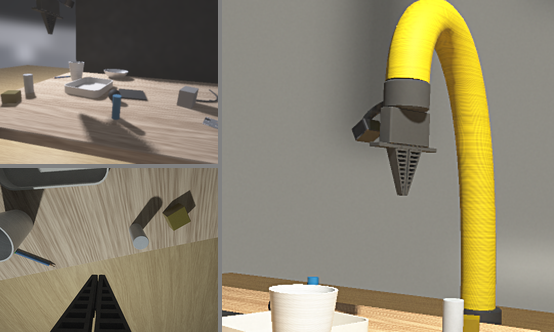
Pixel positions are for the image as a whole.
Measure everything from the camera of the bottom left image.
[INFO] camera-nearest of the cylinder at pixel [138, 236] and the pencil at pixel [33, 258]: cylinder
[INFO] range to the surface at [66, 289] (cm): 132.8
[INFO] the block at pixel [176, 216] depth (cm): 28.6
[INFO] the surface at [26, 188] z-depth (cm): 25.9
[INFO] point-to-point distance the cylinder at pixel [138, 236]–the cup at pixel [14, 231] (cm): 22.5
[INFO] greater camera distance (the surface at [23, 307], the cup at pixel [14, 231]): surface at [23, 307]
